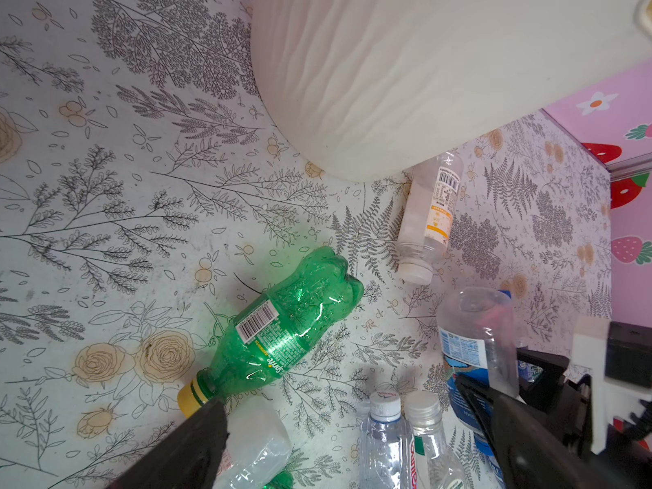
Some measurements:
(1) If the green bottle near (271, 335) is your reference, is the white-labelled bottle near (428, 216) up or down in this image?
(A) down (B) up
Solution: (B)
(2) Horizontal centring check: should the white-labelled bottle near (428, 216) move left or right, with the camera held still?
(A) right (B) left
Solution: (B)
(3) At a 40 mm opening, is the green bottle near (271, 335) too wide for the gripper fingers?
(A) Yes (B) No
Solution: (A)
